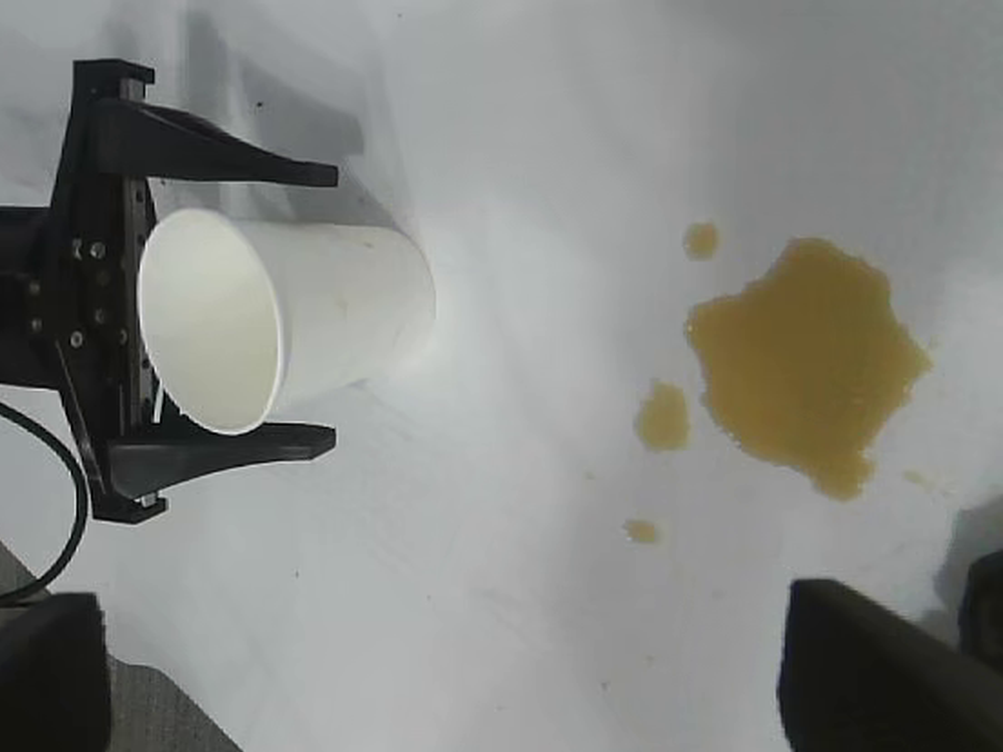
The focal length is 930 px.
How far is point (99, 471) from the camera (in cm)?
28.2
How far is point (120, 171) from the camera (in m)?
0.263
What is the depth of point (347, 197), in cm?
33.2
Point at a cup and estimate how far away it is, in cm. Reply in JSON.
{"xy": [237, 318], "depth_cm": 28.3}
